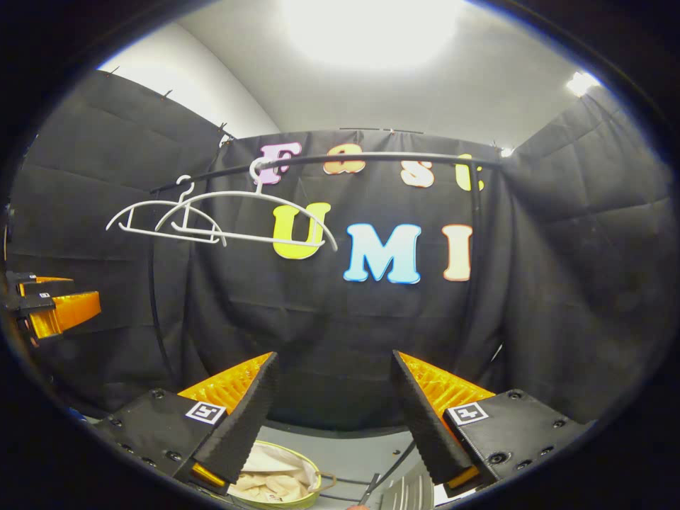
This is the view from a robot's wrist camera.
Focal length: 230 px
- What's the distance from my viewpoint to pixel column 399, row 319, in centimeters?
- 91.7 centimeters, roughly.
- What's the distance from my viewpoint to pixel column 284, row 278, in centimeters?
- 99.8 centimeters, roughly.
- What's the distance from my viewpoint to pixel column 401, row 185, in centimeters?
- 104.1 centimeters, roughly.
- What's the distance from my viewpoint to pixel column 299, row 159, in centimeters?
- 39.5 centimeters, roughly.
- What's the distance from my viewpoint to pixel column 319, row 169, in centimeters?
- 112.5 centimeters, roughly.
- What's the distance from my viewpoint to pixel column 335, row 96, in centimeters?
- 184.6 centimeters, roughly.
